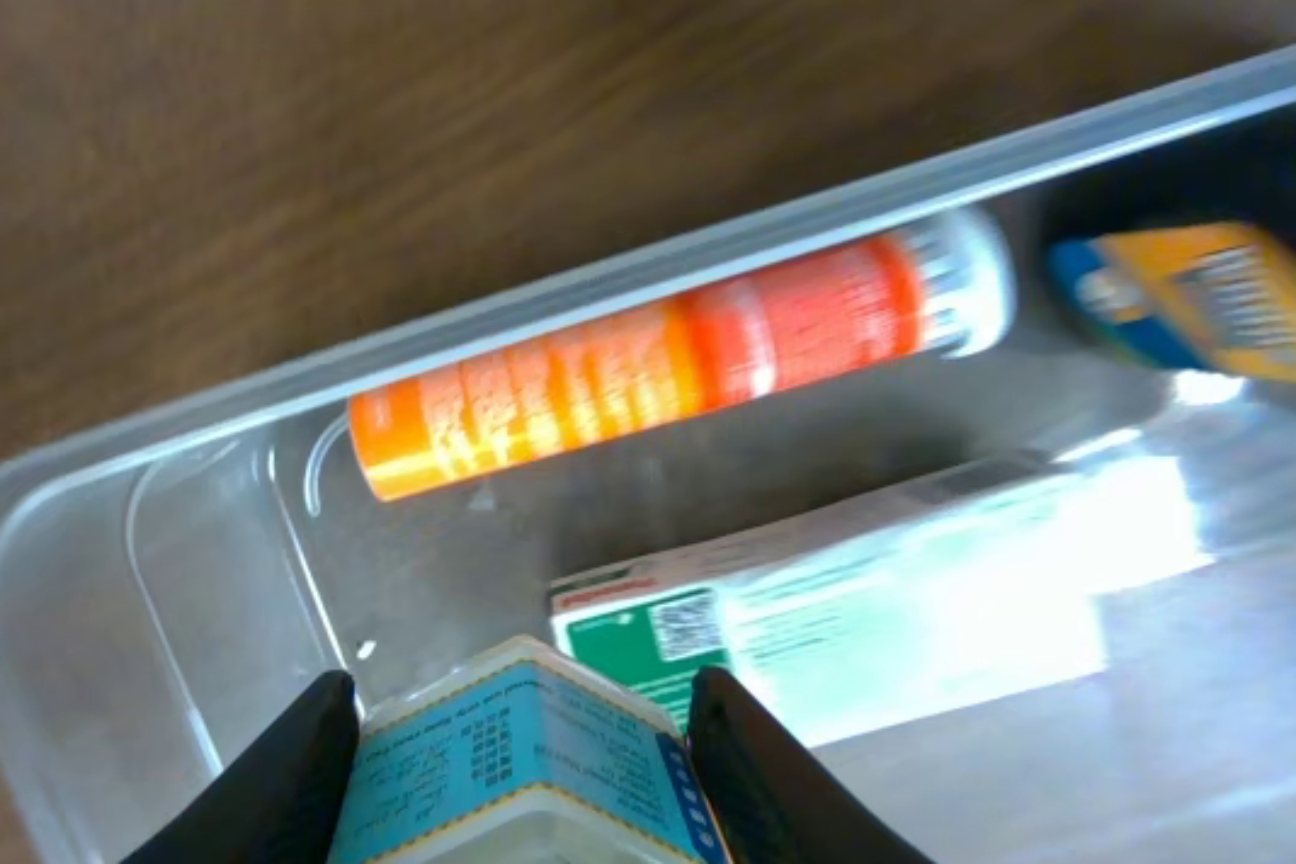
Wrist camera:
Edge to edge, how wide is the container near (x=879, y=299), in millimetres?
About 25 millimetres.

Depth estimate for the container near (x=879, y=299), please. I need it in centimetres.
About 15.7 centimetres.

